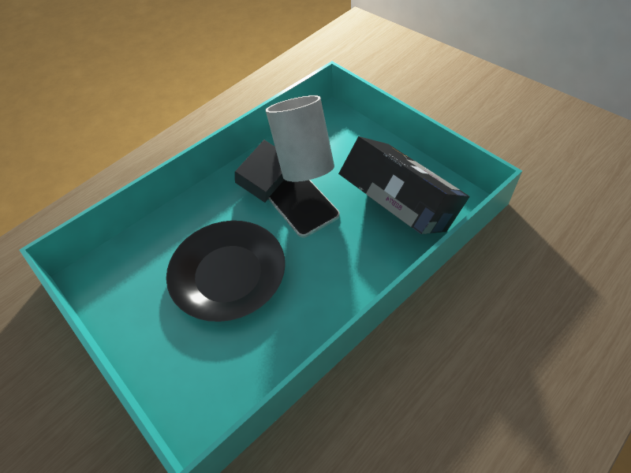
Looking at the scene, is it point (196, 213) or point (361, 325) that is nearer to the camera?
point (361, 325)

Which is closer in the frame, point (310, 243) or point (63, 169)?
point (310, 243)

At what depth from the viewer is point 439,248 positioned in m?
0.638

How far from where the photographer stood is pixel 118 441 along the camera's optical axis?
1.896 feet

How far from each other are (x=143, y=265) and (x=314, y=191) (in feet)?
0.944

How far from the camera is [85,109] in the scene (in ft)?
6.587

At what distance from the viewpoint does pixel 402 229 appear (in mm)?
737

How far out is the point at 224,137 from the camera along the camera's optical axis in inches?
31.52

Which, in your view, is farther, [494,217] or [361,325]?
[494,217]

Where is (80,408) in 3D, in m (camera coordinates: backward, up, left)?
(-0.604, -0.217, 0.296)

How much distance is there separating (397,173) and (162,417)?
17.36 inches

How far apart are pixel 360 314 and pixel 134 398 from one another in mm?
301

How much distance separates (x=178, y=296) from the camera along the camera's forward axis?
2.195 ft

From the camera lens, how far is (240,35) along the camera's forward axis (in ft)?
7.456

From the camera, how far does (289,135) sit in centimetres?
68.1

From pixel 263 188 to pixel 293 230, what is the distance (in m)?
0.080

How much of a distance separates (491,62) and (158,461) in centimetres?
92.0

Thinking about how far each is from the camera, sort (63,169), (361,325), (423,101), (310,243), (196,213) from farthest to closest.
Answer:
1. (63,169)
2. (423,101)
3. (196,213)
4. (310,243)
5. (361,325)

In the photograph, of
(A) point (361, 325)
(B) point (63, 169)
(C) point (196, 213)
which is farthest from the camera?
(B) point (63, 169)

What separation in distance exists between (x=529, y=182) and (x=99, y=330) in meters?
0.694

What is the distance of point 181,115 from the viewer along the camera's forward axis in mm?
1949

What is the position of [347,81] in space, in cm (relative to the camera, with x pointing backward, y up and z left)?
(-87.6, 28.3, -5.8)

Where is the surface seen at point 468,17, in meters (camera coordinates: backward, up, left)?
(-0.950, 0.433, -0.302)
